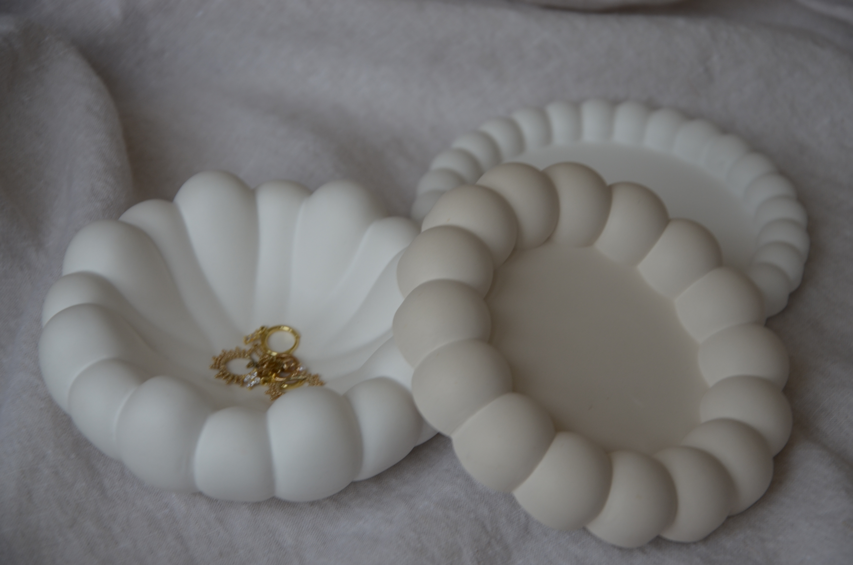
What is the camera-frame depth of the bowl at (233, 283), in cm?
72.0
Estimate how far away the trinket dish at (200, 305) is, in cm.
72.0
